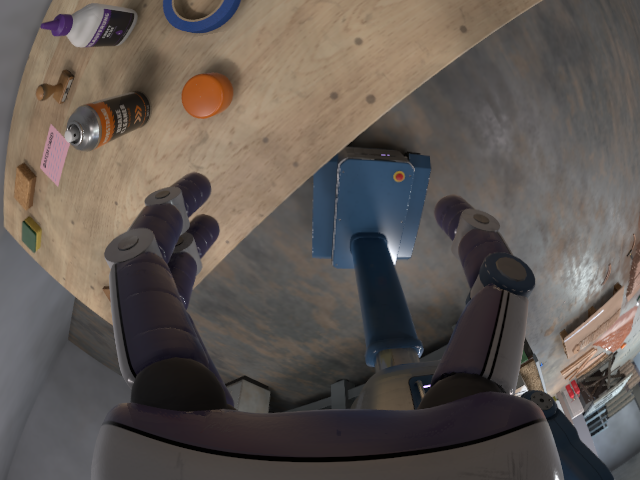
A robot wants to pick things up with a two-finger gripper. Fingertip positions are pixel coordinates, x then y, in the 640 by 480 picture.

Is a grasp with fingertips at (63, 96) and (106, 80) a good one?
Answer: No

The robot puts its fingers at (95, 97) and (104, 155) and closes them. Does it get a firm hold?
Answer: No

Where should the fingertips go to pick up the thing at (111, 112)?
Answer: [[81, 101], [90, 157]]

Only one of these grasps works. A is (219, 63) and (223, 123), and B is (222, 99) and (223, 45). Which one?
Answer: A

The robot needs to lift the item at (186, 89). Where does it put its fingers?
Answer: [[205, 67], [215, 121]]

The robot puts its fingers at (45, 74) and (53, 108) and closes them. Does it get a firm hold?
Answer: Yes

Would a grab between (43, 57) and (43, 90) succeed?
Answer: No

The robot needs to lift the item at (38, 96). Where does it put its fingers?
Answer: [[49, 72], [52, 106]]

